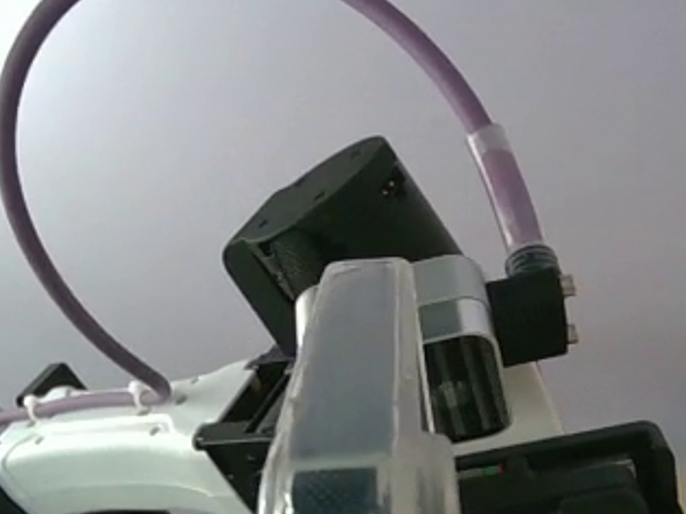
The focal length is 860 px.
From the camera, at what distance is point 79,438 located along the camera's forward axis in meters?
0.425

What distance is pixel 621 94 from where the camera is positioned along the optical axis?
27.46 inches

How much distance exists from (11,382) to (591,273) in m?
0.574

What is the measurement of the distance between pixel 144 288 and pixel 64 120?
6.38 inches

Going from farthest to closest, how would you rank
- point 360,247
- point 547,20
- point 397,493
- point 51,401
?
1. point 547,20
2. point 51,401
3. point 360,247
4. point 397,493

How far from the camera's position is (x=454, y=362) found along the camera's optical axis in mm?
182

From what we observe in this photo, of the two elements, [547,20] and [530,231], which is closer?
[530,231]

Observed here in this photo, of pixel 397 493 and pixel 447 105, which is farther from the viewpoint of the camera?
pixel 447 105

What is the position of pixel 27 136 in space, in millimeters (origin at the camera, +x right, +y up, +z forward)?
(-276, 104, 780)

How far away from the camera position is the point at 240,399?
0.370 m

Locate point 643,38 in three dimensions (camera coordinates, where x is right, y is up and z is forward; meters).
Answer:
(0.238, 0.172, 0.683)

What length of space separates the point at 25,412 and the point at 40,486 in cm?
4.3

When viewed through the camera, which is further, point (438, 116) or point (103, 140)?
point (103, 140)

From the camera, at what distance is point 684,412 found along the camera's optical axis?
2.514 feet

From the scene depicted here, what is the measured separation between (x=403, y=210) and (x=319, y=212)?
2.7 cm

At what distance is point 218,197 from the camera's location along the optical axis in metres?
0.771

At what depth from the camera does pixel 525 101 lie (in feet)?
2.329

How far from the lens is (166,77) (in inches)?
29.36

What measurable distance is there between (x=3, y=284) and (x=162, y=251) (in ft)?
0.543

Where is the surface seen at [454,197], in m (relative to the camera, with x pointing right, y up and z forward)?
(0.096, 0.050, 0.739)

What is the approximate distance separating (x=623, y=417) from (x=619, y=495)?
2.029 feet

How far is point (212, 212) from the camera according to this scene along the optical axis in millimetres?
776

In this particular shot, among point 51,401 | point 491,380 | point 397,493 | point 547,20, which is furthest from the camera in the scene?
point 547,20
